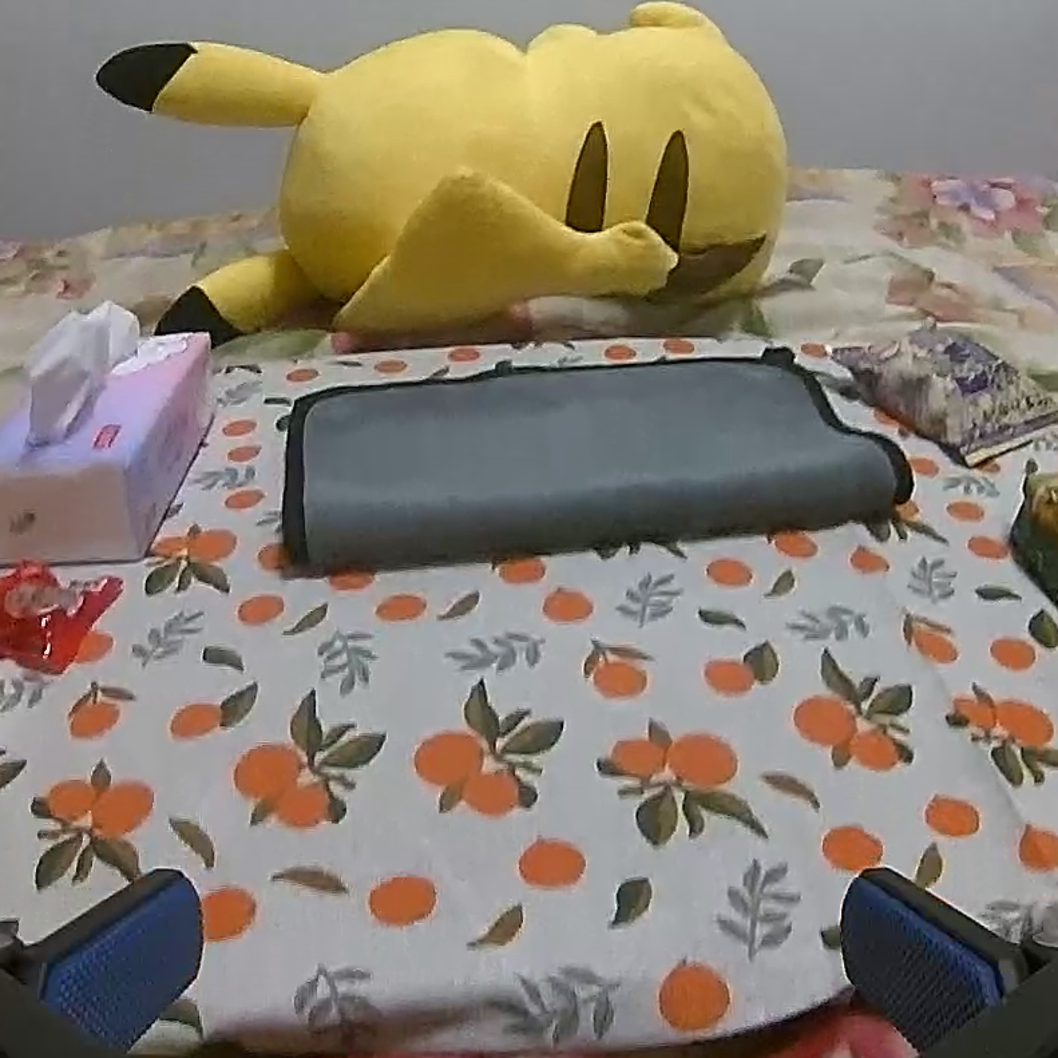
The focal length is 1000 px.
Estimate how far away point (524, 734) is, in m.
0.352
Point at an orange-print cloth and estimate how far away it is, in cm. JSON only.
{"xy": [519, 740], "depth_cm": 35.0}
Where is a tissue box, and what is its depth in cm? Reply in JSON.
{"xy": [91, 459], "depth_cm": 40.8}
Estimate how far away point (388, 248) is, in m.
0.639
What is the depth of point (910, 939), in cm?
11.7
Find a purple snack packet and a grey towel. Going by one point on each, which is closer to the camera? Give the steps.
Purple snack packet: at (946, 389), depth ≈ 52.6 cm
Grey towel: at (587, 470), depth ≈ 46.0 cm
Comparison: 46.0 < 52.6
Closer to the camera: grey towel
